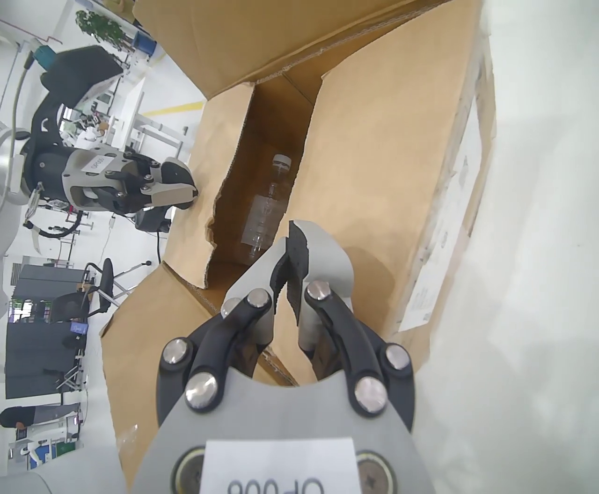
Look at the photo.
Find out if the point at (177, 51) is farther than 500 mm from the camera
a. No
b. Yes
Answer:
a. No
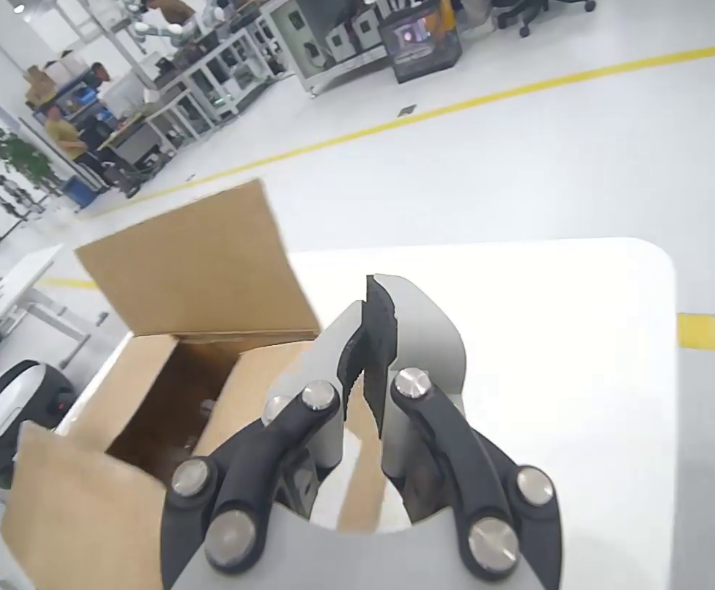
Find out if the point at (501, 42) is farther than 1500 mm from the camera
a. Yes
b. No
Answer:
a. Yes
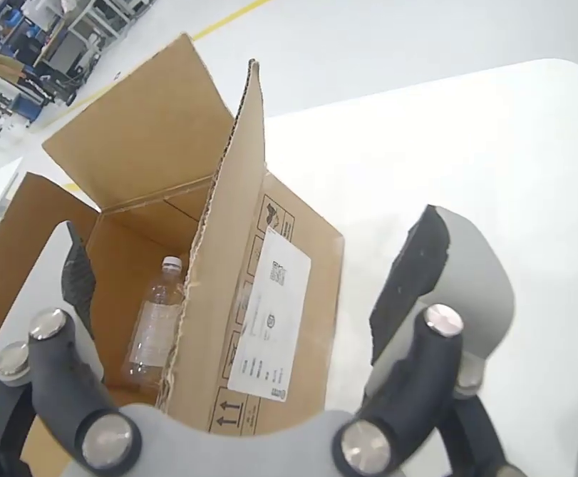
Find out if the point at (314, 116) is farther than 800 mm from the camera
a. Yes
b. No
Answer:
b. No
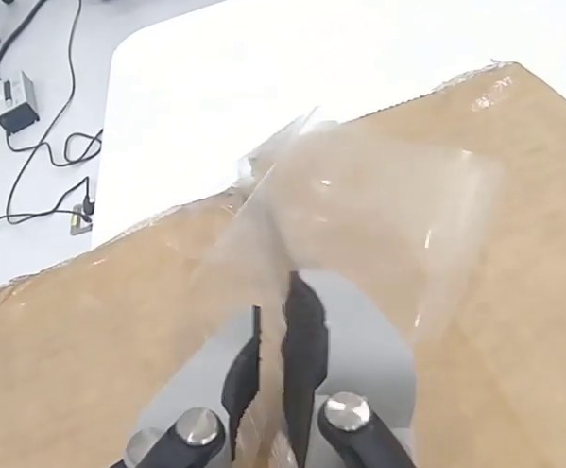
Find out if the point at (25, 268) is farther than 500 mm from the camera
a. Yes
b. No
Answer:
a. Yes
